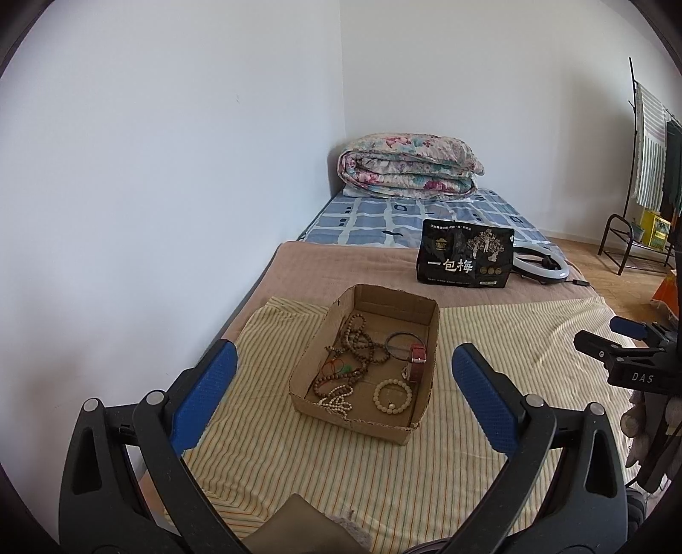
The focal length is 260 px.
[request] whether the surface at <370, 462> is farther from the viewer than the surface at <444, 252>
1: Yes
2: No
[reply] 2: No
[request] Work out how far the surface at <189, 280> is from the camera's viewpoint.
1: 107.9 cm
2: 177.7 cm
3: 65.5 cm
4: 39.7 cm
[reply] 4: 39.7 cm
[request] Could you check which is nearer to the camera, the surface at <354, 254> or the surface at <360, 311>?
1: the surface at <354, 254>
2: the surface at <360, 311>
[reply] 2: the surface at <360, 311>
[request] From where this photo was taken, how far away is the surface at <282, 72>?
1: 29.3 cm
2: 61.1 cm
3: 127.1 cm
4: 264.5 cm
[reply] 2: 61.1 cm
